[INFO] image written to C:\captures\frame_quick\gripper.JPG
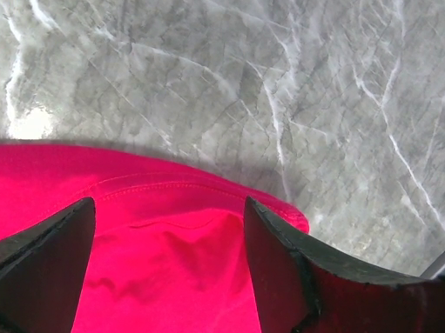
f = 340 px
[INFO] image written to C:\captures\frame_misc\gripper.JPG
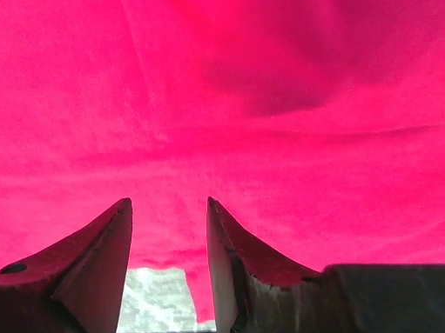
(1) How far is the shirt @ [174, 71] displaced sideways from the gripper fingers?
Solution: 0.002 m right
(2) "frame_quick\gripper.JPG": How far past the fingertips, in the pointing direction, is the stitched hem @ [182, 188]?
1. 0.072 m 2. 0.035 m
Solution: 2
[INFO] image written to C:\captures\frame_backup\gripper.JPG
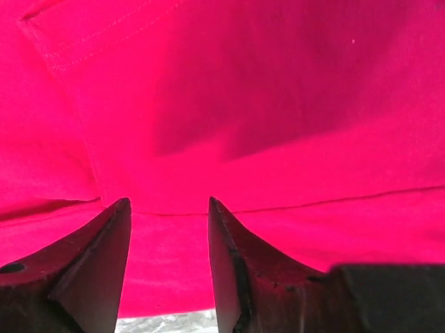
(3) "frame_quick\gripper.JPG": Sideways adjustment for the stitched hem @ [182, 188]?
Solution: 0.006 m right
